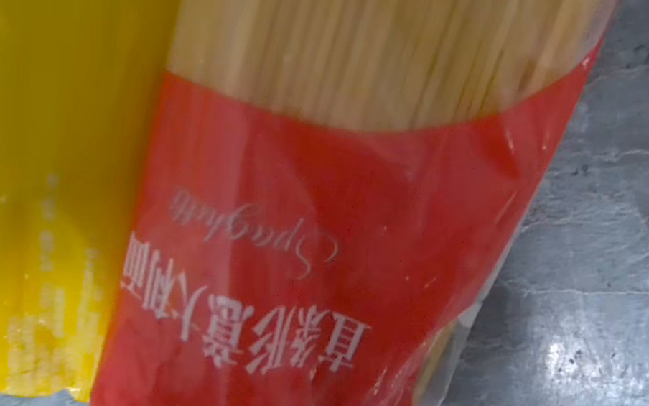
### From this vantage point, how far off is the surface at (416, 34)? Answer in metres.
about 0.080 m

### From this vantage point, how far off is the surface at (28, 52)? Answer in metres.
about 0.096 m

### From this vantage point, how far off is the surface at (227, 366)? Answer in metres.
about 0.087 m

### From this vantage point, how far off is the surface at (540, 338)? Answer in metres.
about 0.121 m

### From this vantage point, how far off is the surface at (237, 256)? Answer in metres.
about 0.085 m

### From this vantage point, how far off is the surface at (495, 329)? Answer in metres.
about 0.123 m

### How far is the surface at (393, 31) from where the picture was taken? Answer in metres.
about 0.080 m

